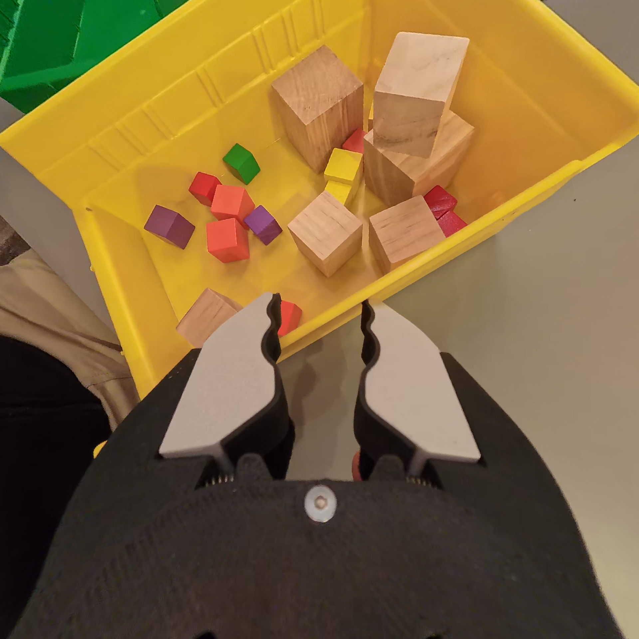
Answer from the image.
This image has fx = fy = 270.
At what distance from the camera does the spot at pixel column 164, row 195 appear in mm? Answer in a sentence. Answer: The depth of the spot at pixel column 164, row 195 is 240 mm.
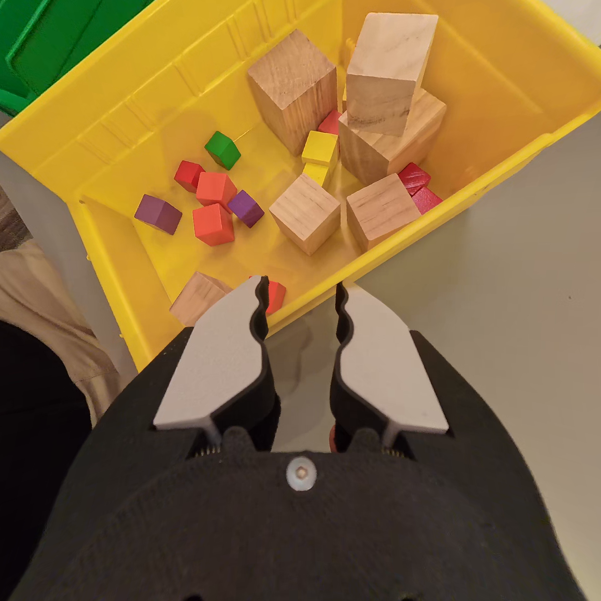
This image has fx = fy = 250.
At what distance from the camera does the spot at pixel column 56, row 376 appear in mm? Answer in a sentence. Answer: The depth of the spot at pixel column 56, row 376 is 266 mm.
